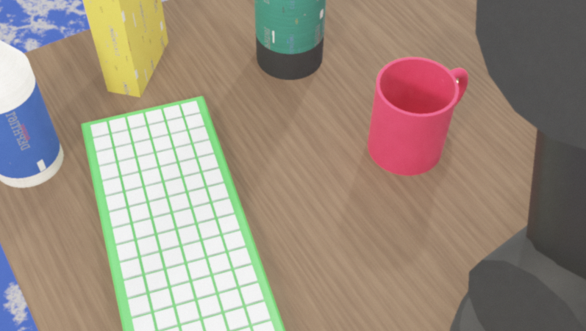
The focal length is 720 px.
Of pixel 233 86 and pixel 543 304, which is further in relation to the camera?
pixel 233 86

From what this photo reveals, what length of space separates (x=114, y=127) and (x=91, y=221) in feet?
0.35

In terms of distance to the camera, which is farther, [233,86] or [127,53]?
[233,86]

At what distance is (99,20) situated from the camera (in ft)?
2.33

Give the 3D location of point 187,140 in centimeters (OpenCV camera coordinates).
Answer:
(-10.6, -2.5, 73.1)

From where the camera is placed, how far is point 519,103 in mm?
381

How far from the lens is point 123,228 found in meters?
0.67

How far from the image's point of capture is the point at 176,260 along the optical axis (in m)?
0.65

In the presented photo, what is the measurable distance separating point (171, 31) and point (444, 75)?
1.104 feet

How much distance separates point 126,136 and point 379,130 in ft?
0.83

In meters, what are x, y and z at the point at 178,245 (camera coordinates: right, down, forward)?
(-0.104, 0.073, 0.657)

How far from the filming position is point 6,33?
1871mm

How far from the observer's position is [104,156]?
71.7cm

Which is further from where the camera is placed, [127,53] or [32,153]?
[127,53]

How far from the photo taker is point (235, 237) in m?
0.66

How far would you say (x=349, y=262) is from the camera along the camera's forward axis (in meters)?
0.67

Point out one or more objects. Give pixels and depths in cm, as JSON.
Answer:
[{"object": "mug", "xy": [409, 132], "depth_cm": 67.6}, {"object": "keyboard", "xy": [178, 232], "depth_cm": 66.7}]

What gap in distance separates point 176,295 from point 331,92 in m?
0.30
